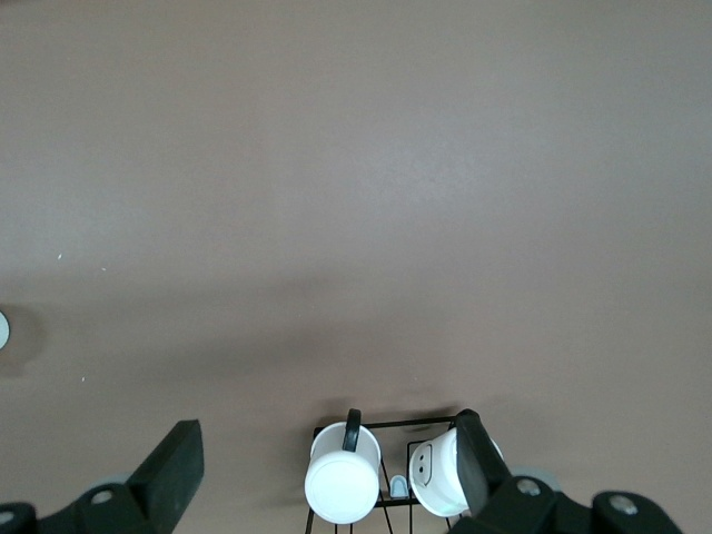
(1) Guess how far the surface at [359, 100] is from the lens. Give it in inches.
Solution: 22.7 in
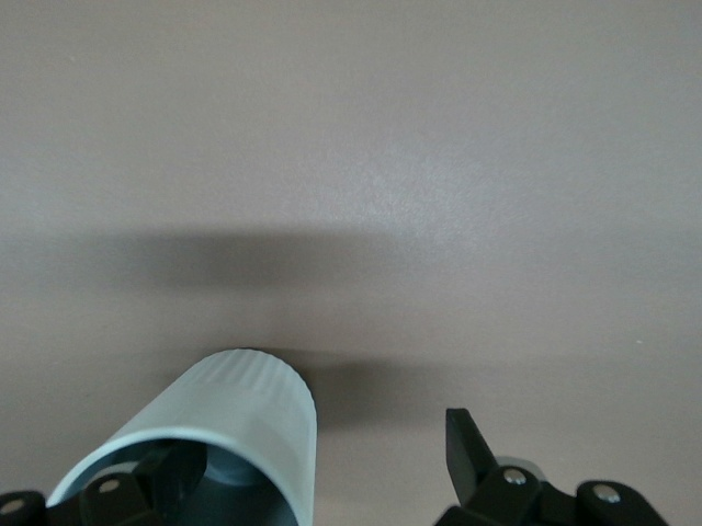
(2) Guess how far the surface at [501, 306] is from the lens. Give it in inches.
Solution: 8.2 in
